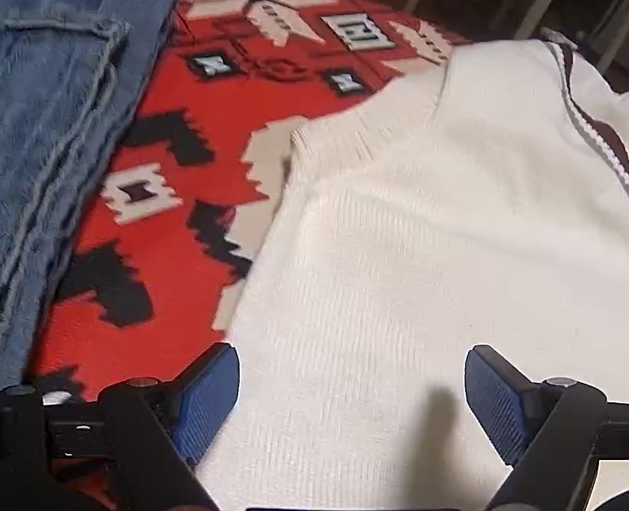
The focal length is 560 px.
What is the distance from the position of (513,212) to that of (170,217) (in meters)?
0.15

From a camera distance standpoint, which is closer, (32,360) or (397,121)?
(32,360)

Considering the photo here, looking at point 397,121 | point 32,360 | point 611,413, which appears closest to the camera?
point 611,413

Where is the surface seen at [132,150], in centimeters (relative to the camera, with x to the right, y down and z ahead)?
(-7.4, -4.1, 21.5)

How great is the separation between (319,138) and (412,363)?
0.309 feet

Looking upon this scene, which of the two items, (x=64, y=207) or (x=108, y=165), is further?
(x=108, y=165)

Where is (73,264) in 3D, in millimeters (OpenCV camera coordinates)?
(-84, 4, 181)

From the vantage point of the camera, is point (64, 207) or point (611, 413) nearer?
point (611, 413)

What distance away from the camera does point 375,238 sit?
21.3 cm

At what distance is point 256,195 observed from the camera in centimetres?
21.9

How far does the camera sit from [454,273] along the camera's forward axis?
21.3 centimetres

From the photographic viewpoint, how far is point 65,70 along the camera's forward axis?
7.38 inches

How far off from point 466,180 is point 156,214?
5.31 inches

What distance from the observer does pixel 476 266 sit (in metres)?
0.22

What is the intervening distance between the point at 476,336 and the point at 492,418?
79 mm

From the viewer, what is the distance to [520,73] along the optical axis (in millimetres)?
266

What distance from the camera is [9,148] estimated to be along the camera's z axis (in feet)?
0.54

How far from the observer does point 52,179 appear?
0.17 m

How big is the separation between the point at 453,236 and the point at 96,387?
14.8 centimetres

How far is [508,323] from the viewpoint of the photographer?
207 millimetres

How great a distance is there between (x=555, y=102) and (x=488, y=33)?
4.169 ft

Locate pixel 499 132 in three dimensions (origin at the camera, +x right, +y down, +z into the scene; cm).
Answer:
(8.5, -5.6, 24.4)

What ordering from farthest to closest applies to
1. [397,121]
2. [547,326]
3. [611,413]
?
[397,121]
[547,326]
[611,413]
